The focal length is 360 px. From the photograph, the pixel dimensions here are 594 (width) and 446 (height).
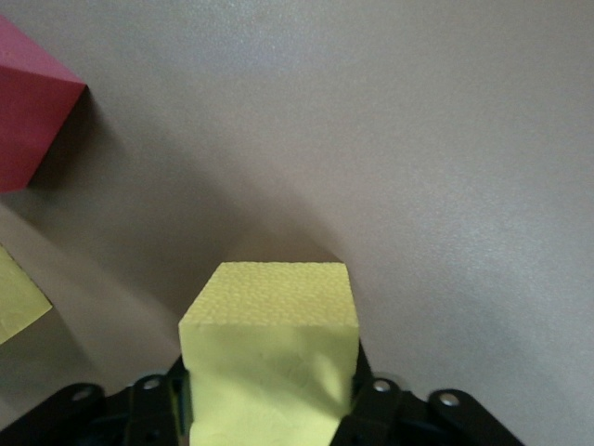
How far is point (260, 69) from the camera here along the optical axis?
0.495ft

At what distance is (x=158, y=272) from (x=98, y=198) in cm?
4.5

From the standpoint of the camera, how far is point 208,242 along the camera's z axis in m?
0.172

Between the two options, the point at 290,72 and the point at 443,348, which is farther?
the point at 443,348

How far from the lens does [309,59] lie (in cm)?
14.9

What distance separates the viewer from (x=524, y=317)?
0.173 metres

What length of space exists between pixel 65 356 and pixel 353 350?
165 millimetres

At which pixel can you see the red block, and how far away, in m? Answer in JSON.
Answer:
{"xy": [32, 112], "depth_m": 0.144}

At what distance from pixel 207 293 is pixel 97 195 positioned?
7.7 cm

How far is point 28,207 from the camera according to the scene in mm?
173

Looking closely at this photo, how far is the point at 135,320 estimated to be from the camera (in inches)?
7.28

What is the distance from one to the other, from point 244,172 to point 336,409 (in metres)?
0.103

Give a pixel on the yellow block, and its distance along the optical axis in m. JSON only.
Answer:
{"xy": [272, 357], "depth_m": 0.121}

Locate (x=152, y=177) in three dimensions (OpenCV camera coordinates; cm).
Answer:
(-6.8, -2.3, 16.5)

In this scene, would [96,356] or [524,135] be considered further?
[96,356]

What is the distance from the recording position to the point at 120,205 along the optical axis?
17.0 centimetres

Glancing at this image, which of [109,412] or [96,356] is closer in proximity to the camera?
[109,412]

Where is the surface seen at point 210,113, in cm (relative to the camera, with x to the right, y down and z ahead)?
(-3.9, -4.9, 15.6)

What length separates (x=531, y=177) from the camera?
156mm
